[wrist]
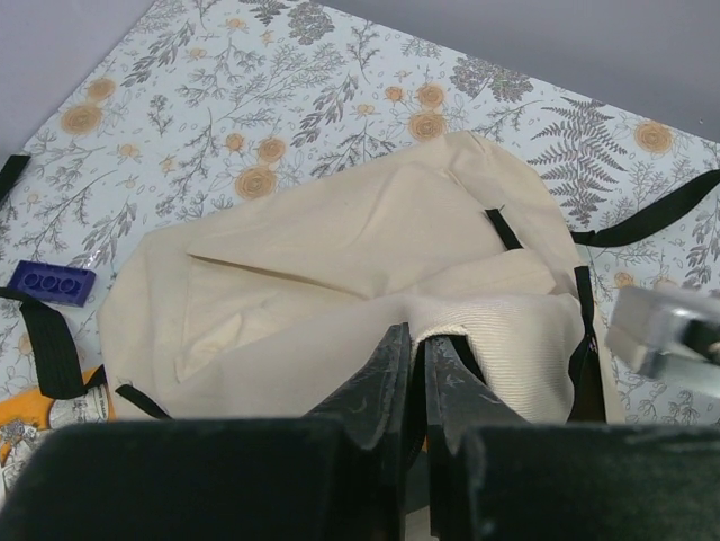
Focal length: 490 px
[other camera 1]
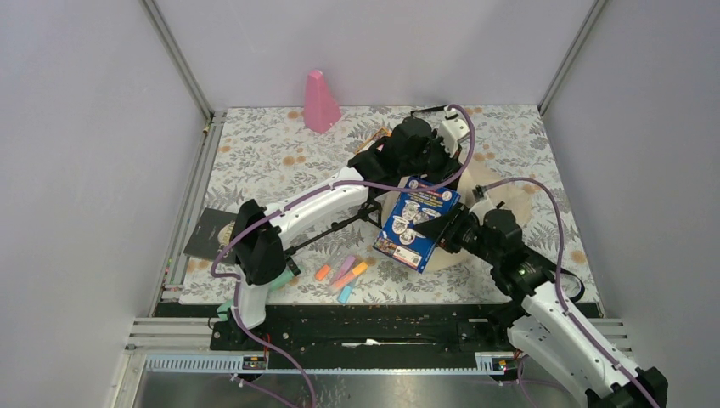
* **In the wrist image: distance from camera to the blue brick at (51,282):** 41.7 centimetres
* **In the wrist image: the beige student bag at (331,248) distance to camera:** 40.5 centimetres
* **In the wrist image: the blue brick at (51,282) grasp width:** 3.2 centimetres
